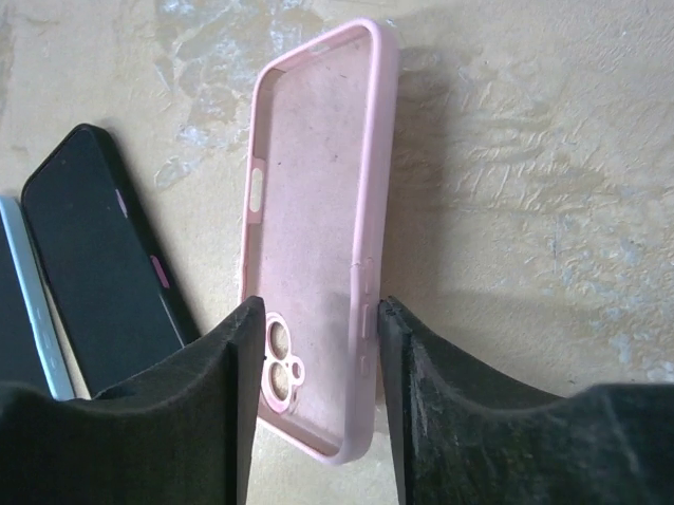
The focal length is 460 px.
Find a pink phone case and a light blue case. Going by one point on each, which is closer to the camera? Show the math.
Pink phone case: pixel (325, 88), depth ≈ 16.8 cm
Light blue case: pixel (11, 214), depth ≈ 27.5 cm
Comparison: 16.8 < 27.5
Closer: pink phone case
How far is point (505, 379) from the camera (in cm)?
8.0
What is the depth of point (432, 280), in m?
0.174
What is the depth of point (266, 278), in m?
0.193
